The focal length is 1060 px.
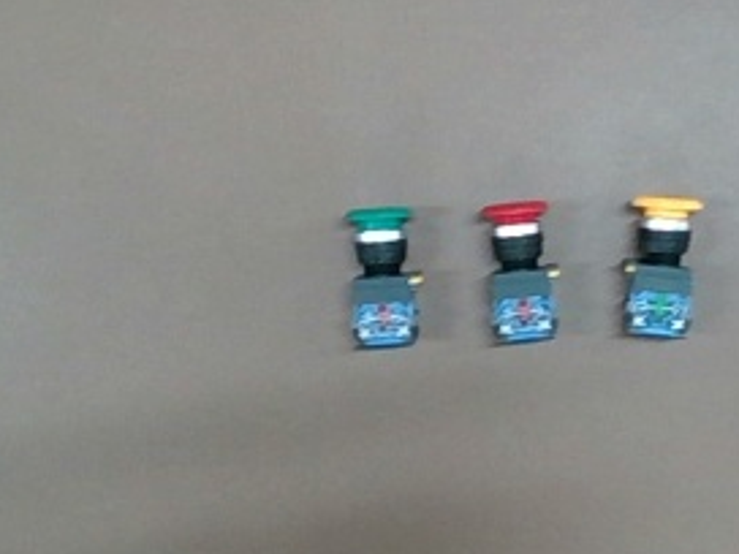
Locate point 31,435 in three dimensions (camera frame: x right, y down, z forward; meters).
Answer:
(-0.201, 0.096, 0.659)

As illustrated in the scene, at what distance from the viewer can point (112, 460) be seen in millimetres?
651

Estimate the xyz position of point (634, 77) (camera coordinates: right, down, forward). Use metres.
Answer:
(0.152, -0.115, 0.590)

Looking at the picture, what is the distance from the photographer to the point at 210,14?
631 millimetres

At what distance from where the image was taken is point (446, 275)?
24.13 inches

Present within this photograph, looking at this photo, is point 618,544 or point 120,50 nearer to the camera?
point 618,544

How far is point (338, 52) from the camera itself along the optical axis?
0.619 m

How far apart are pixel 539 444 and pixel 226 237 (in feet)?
0.721

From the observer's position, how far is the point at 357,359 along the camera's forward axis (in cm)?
62.4

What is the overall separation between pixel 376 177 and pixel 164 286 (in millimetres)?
142

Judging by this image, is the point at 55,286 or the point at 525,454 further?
the point at 55,286

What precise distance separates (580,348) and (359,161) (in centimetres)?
16.8

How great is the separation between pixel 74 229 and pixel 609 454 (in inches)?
13.51

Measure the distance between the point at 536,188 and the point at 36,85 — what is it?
302 mm

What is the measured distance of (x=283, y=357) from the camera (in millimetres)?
631

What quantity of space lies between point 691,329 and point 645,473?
0.088 metres

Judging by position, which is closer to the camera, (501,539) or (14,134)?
(501,539)

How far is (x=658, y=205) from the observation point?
57.0 cm

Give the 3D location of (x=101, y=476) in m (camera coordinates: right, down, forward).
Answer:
(-0.158, 0.120, 0.652)

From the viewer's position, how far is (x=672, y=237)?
567 mm

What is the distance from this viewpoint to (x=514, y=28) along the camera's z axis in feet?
1.971
